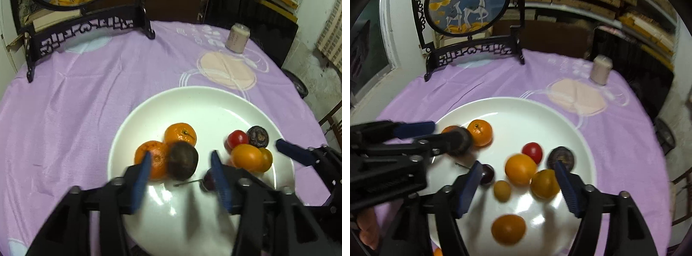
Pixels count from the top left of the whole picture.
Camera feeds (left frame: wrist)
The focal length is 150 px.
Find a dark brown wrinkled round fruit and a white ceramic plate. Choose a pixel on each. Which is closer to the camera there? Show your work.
Dark brown wrinkled round fruit: pixel (182, 161), depth ~ 12.9 cm
White ceramic plate: pixel (199, 99), depth ~ 23.8 cm
Depths: 12.9 < 23.8
Closer: dark brown wrinkled round fruit
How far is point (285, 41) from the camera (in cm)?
106.0
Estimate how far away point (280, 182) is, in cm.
17.4
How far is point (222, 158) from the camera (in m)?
0.199
